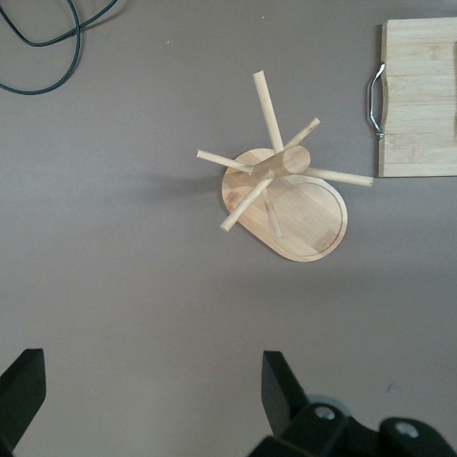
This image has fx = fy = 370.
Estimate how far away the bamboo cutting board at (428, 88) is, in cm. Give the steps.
True size ≈ 23.6 cm
Edge pixels: (428, 19), (428, 175)
Size in pixels = 175 - 19 = 156 px
Depth = focal length · true size / size in pixels = 370 · 23.6 / 156 = 56.0 cm
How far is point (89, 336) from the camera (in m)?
0.64
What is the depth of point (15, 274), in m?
0.63
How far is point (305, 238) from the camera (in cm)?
60.0
